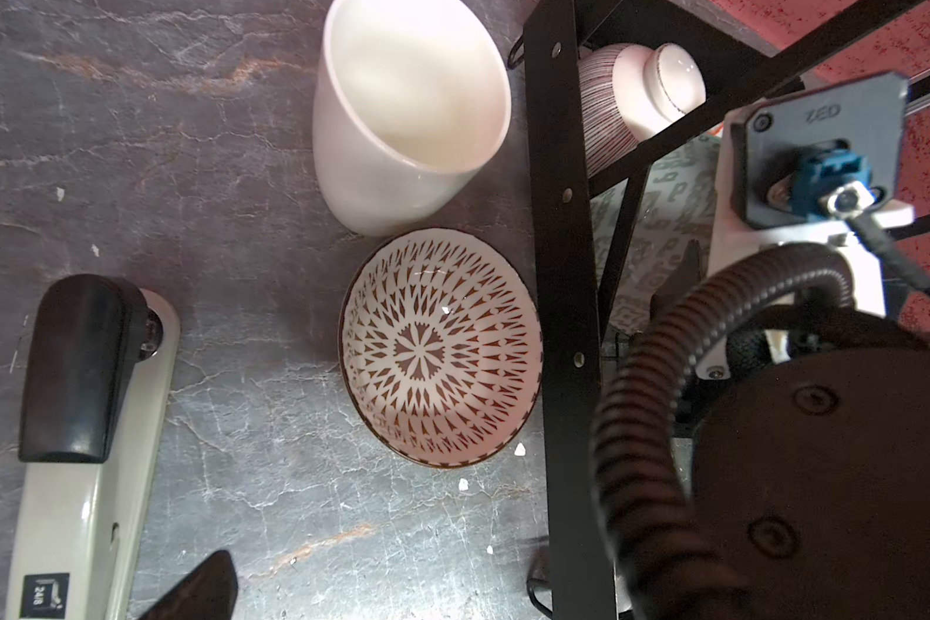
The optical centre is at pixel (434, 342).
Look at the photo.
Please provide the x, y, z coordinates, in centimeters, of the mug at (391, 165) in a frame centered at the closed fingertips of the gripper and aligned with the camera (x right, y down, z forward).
(-1.5, -11.5, 6.0)
